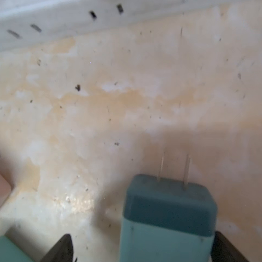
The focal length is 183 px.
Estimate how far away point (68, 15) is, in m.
0.083
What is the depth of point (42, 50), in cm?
10.8
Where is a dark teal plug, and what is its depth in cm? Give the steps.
Pixel: (166, 236)
Opposite edges: (121, 227), (212, 246)
Span in pixels = sqrt((212 - 121)^2 + (246 - 227)^2) = 93 px
Physical span: about 4.0 cm
Distance = focal length * physical span / span in pixels = 183 * 4.0 / 93 = 7.9 cm
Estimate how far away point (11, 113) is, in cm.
11.4
